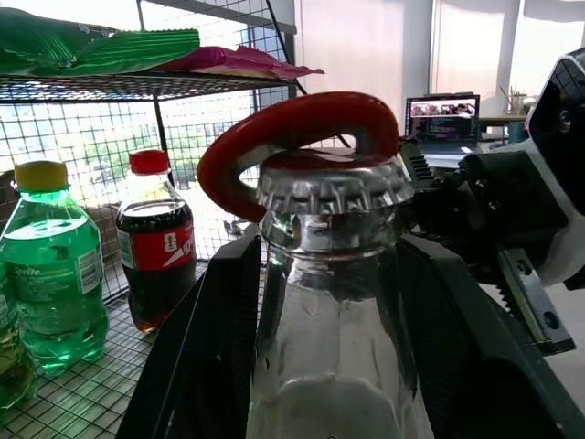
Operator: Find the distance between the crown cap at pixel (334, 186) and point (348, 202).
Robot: 0.5 cm.
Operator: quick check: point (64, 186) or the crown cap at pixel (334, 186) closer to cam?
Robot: The crown cap at pixel (334, 186).
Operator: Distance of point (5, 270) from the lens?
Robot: 23.1 cm.
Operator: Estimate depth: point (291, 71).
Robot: 31.3 cm.
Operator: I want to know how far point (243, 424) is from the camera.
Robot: 8.0 cm.
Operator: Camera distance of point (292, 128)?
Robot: 7.3 cm.
